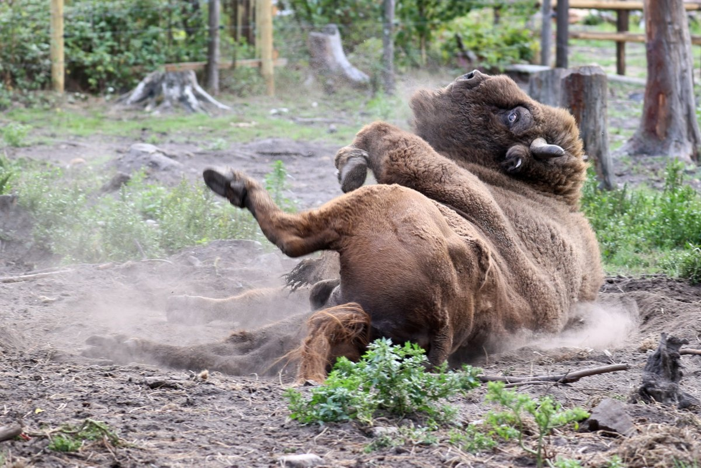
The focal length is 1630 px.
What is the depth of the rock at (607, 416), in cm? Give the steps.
Opposite edges: (586, 421), (633, 422)
True size: about 17.4 cm
Apparent size = sqrt((633 - 586)^2 + (422 - 421)^2) = 47 px
Depth = focal length * true size / apparent size = 1630 * 17.4 / 47 = 603.4 cm
